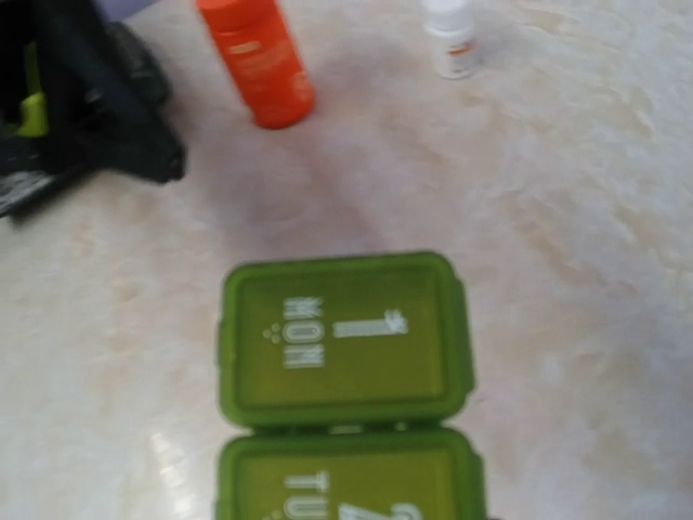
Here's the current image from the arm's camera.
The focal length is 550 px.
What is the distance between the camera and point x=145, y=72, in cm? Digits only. 46.1
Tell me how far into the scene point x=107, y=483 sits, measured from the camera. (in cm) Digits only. 27.9
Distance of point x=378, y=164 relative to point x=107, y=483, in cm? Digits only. 25.3
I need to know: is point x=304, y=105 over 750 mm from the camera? no
